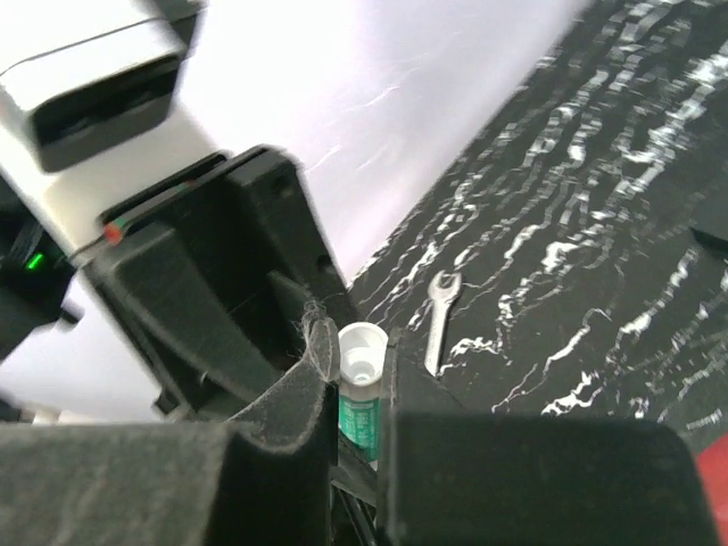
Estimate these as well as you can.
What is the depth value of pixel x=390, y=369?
10.4 centimetres
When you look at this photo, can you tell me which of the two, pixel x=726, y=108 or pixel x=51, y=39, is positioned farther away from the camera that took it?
pixel x=726, y=108
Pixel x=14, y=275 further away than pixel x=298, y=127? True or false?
false
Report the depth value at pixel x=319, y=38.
62.5 centimetres
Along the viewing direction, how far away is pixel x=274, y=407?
8.5 centimetres
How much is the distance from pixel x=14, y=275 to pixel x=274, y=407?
19.7 centimetres
